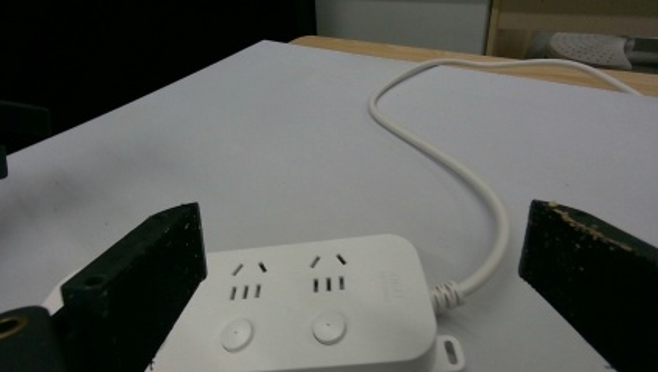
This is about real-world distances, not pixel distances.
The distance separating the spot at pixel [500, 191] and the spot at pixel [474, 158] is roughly 39 mm.
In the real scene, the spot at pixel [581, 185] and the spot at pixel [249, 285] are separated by 224 mm, point to point.
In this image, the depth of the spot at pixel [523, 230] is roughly 205 mm.
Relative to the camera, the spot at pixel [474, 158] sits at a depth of 262 mm.
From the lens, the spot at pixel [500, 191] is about 232 mm away.
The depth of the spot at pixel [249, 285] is 169 mm.
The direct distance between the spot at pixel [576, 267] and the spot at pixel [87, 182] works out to 380 mm.
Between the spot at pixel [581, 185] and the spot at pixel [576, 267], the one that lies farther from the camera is the spot at pixel [581, 185].
